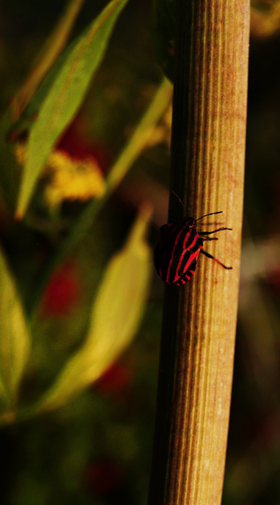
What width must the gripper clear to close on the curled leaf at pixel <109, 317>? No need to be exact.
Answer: 1 cm.
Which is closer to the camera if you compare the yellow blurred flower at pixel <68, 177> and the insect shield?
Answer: The insect shield.
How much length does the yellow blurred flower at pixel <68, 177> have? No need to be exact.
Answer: 2 cm.
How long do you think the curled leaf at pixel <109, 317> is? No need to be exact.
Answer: 4 cm.
